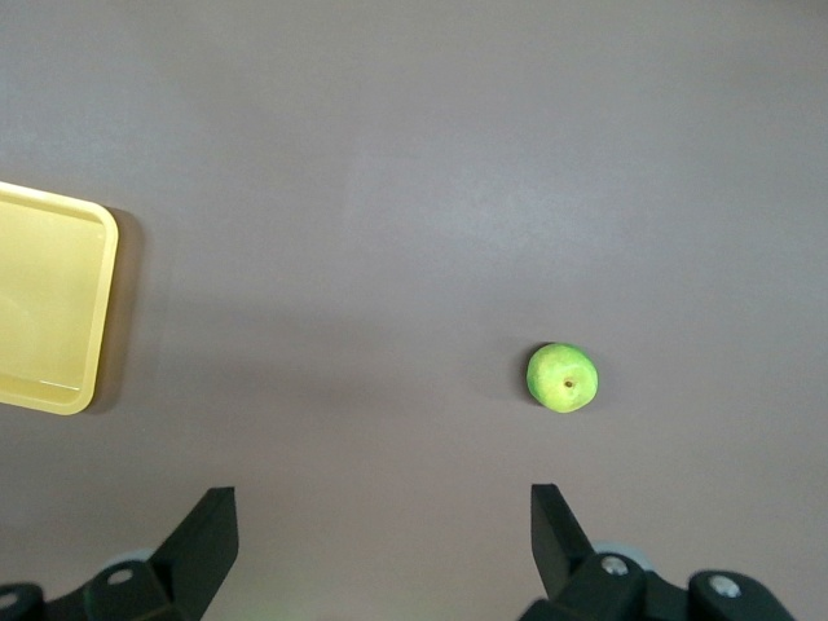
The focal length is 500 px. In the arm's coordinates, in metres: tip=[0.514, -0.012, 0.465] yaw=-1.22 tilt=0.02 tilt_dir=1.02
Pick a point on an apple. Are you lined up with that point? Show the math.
Apple: pixel (562, 375)
Spot straight below the gripper: (410, 323)
Offset right in the picture ≈ 0.174 m
Offset up in the picture ≈ -0.055 m
Picture right, in the arm's axes = (cos(yaw), sin(yaw)) = (cos(-1.22), sin(-1.22)) = (0.344, -0.939)
Picture up, in the arm's axes = (-sin(yaw), cos(yaw)) = (0.939, 0.344)
Move = offset right * picture right + offset up * picture up = 0.174 * (0.344, -0.939) + (-0.055) * (0.939, 0.344) = (0.008, -0.182) m
Goal = tip + move = (0.514, -0.012) + (0.008, -0.182) = (0.522, -0.194) m
Length of the move = sqrt(0.008^2 + (-0.182)^2) = 0.182 m
Lined up (within 0.02 m)? 0.182 >= 0.02, so no
